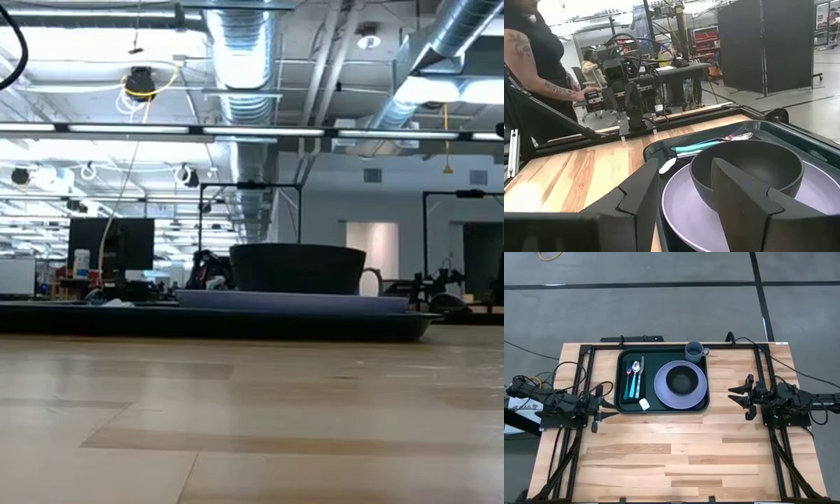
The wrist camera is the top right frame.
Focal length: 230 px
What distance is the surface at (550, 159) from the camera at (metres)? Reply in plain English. About 0.69 m.
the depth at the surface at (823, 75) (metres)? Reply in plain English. Roughly 5.23 m from the viewpoint.
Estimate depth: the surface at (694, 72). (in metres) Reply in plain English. The depth is 1.37 m.
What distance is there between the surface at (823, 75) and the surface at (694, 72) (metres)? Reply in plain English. Estimated: 5.14 m.
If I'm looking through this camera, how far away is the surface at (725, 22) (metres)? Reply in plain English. That's 4.69 m.
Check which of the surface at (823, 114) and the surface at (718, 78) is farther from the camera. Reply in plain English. The surface at (718, 78), it's more distant.
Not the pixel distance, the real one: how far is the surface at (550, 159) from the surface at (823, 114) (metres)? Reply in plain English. They're about 3.62 m apart.
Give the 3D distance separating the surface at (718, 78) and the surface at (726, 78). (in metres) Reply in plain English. Looks like 0.24 m.
